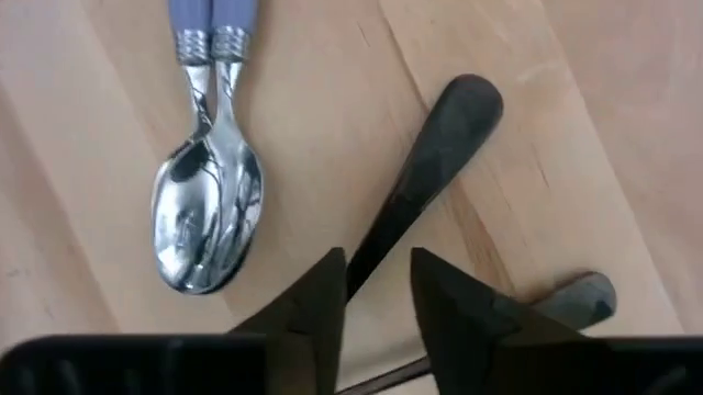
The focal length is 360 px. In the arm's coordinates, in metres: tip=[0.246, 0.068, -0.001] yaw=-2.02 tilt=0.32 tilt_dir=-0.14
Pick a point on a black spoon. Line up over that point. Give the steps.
Black spoon: at (423, 170)
Going straight down, the gripper lands at: (385, 256)
Error right in the picture ≈ 0.011 m
Error up in the picture ≈ 0.028 m
Picture right, in the arm's axes = (cos(yaw), sin(yaw)) = (cos(-2.02), sin(-2.02)) = (-0.434, -0.901)
Picture up, in the arm's axes = (-sin(yaw), cos(yaw)) = (0.901, -0.434)
Move = error right * picture right + error up * picture up = 0.011 * (-0.434, -0.901) + 0.028 * (0.901, -0.434) = (0.020, -0.022) m
Target = tip + move = (0.246, 0.068) + (0.020, -0.022) = (0.266, 0.046) m
Length of the move = sqrt(0.020^2 + (-0.022)^2) = 0.030 m
Lined up before moving (within 0.02 m)? 0.030 >= 0.02, so no
